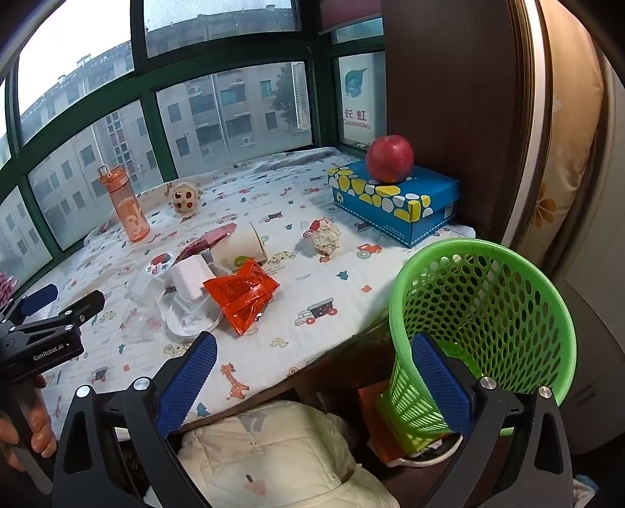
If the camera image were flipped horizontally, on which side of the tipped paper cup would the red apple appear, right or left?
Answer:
left
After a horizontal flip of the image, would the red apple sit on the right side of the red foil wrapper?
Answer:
no
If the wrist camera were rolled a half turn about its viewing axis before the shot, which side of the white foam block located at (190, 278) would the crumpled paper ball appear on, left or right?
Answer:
left
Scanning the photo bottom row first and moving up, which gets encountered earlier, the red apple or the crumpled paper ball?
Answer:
the crumpled paper ball
